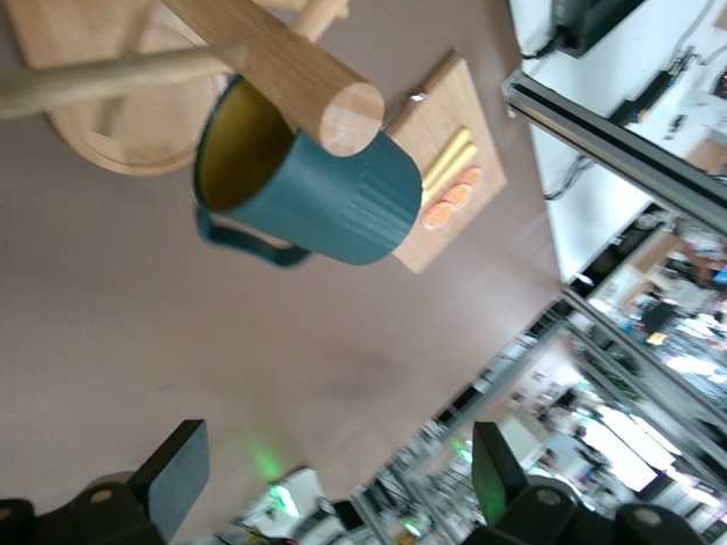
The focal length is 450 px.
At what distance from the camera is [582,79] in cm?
79.8

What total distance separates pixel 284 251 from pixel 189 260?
0.310m

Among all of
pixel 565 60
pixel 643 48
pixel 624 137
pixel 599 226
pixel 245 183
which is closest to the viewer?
pixel 245 183

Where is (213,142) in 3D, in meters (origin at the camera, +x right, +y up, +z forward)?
(-0.062, 0.053, 0.186)

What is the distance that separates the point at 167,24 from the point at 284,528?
45.58 inches

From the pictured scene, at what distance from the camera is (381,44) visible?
483 millimetres

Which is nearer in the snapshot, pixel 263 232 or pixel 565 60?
pixel 263 232

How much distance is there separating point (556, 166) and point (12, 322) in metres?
0.955

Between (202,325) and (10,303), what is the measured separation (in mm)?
218

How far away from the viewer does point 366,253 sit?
0.221 metres

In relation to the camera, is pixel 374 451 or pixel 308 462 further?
pixel 374 451

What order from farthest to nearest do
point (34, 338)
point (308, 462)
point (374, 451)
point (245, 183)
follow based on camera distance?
1. point (374, 451)
2. point (308, 462)
3. point (34, 338)
4. point (245, 183)

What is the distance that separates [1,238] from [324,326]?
1.635 ft

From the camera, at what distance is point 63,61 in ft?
1.043

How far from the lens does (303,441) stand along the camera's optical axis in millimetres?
1097

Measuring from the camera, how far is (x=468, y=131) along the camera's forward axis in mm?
640

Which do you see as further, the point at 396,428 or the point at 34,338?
the point at 396,428

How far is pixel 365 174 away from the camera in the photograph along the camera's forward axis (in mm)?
186

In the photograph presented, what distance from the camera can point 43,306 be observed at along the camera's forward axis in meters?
0.442

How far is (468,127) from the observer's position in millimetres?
646

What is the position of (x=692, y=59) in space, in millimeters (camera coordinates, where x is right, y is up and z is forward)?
(763, 494, 1030)

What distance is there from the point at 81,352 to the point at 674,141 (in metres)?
1.619

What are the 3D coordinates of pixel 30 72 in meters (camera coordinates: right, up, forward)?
(-0.082, 0.050, 0.112)
